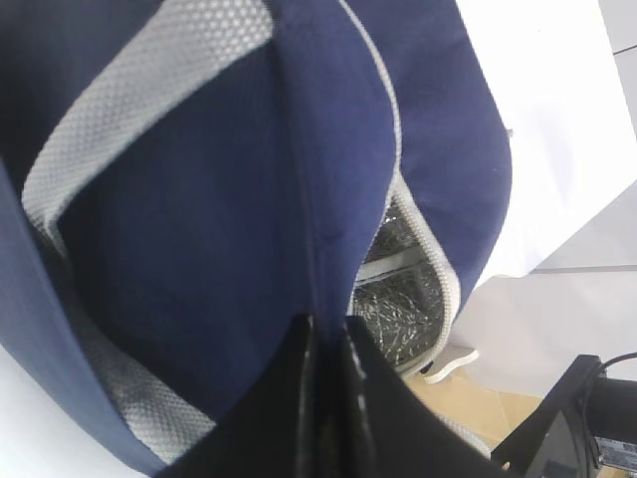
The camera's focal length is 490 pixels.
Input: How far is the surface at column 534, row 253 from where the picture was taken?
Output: 544 mm
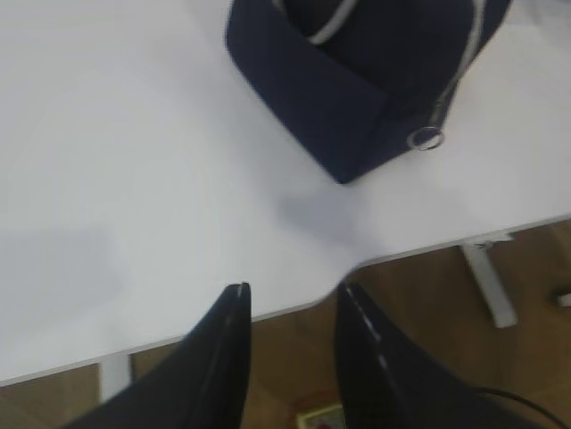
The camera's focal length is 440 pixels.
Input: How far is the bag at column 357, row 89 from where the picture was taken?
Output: 342 mm
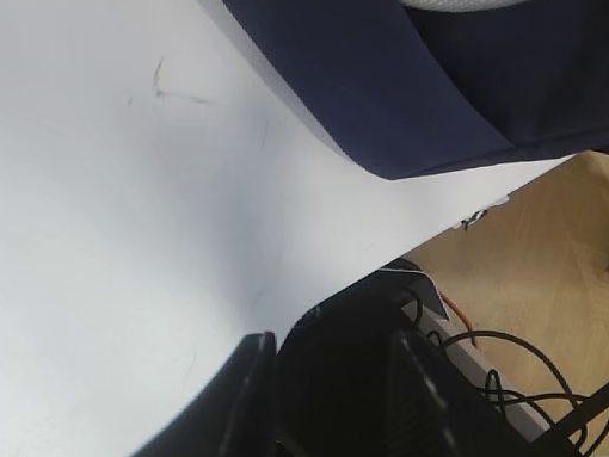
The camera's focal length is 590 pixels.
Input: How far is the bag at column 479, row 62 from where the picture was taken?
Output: 230 mm
